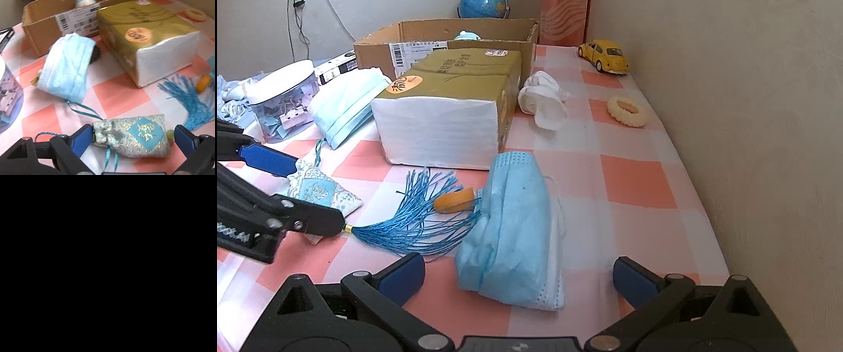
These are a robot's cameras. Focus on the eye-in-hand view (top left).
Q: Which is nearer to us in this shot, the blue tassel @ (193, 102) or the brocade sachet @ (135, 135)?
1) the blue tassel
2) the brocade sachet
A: 2) the brocade sachet
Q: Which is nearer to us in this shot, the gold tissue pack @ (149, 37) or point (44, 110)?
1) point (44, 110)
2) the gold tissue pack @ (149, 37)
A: 2) the gold tissue pack @ (149, 37)
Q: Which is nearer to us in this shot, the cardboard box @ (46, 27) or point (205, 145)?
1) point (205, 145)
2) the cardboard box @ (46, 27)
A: 1) point (205, 145)
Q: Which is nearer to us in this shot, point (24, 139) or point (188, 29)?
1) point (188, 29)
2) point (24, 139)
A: 2) point (24, 139)
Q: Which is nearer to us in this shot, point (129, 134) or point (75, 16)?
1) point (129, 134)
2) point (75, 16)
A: 1) point (129, 134)
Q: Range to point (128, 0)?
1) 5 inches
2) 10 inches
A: 2) 10 inches
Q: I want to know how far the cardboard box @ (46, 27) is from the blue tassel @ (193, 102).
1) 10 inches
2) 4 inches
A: 1) 10 inches
